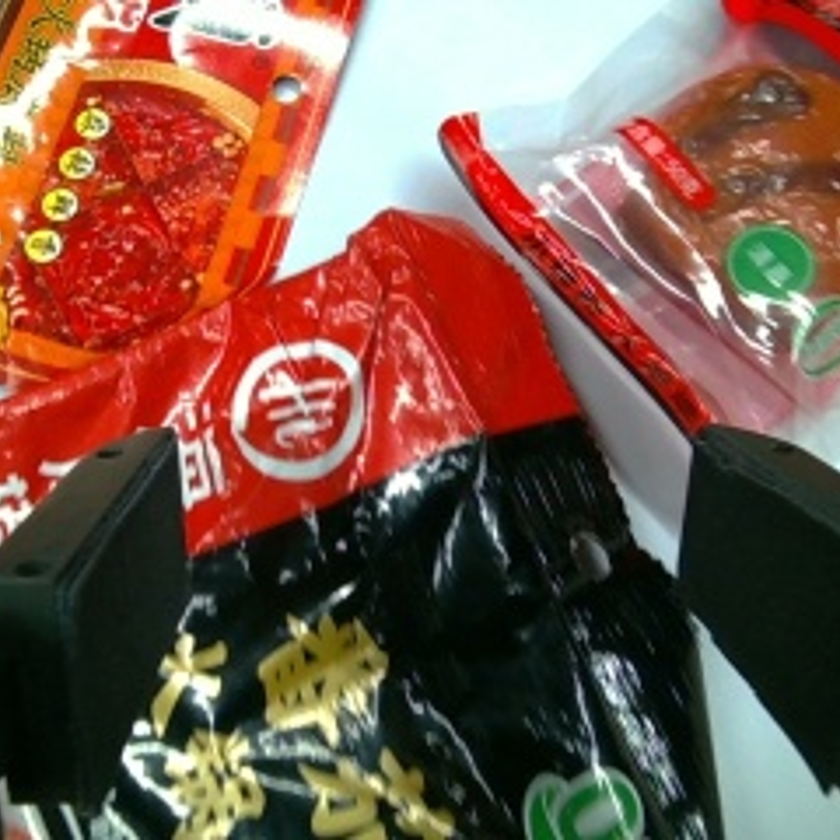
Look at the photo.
If the packet at column 425, row 677 is dragged toward the green round sticker at column 771, row 257, which side of the packet at column 425, row 677 trails, left or right?
Answer:
left
Shifting the green round sticker at column 771, row 257 which way, left or right in the camera view, would widen the horizontal gap between it and the packet at column 425, row 677?
Answer:
right
In a Cartesian frame with y pointing up over the image, would subtracting the y of the green round sticker at column 771, row 257 from the y of the packet at column 425, row 677 give a positive or negative number?
Answer:
negative
